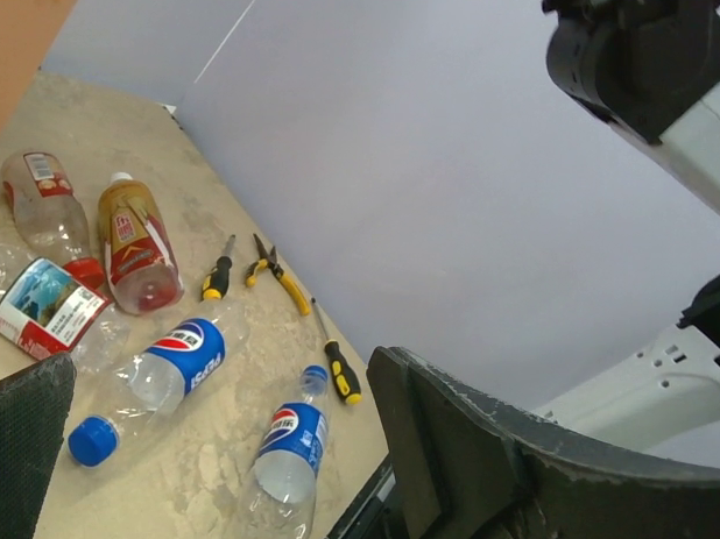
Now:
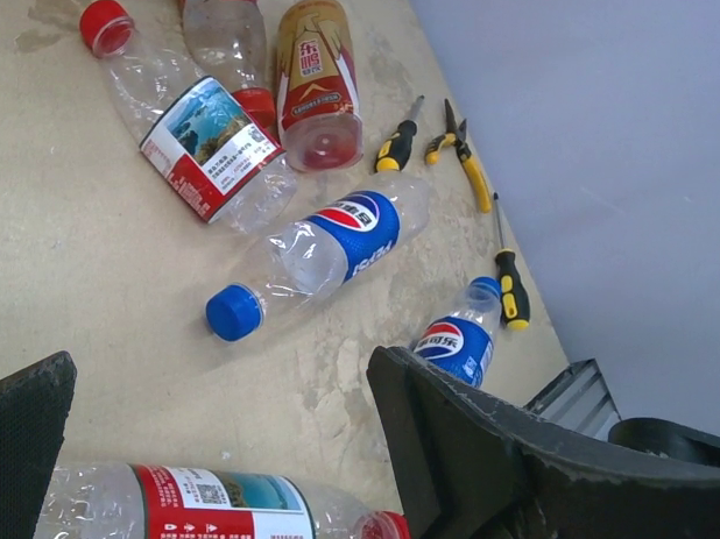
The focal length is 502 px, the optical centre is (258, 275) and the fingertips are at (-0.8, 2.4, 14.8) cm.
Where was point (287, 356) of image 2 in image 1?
[152, 470]
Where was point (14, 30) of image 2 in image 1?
out of view
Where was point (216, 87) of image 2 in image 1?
[47, 265]
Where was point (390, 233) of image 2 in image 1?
[217, 347]
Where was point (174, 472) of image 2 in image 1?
out of view
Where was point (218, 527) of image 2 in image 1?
out of view
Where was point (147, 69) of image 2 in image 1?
out of view
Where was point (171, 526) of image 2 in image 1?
out of view
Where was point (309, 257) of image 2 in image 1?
[150, 380]
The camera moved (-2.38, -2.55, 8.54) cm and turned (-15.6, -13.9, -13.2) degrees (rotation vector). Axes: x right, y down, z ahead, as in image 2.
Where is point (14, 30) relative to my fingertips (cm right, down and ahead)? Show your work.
In image 1: out of view, so can't triangulate
Estimated depth ≈ 29.8 cm
Right of the camera ≈ -14.7 cm
Down from the camera ≈ -14.7 cm
Offset = (right, down, depth) - fingertips = (-14.7, -14.7, 29.8) - (-0.8, 2.4, 14.8) = (-13.9, -17.1, 15.0) cm
Between the fingers? no
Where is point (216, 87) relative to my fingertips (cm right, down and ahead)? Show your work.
In image 1: (47, 265)
Lens distortion: small
Without the rotation = (47, 265) rotated by (15.6, 13.9, 13.2) degrees = (195, 96)
Shift in x = 195 - 216 = -21 px
Pixels from centre = 195 - 258 = -63 px
Depth = (focal length · move right - pixels from centre · move ahead) / shift = (502 · (-2.38) - (-63) · 8.54) / (-21) = (-1194.76 - (-538.02)) / (-21) = -656.74 / (-21) = 31.3 cm
Right of the camera = (x - centre x) · depth / focal length = (216 - 258) · 31.3 / 502 = -2.6 cm
Down from the camera = (y - centre y) · depth / focal length = (87 - 275) · 31.3 / 502 = -11.7 cm
Offset = (right, down, depth) - fingertips = (-2.6, -11.7, 31.3) - (-0.8, 2.4, 14.8) = (-1.8, -14.1, 16.5) cm
Between the fingers? no
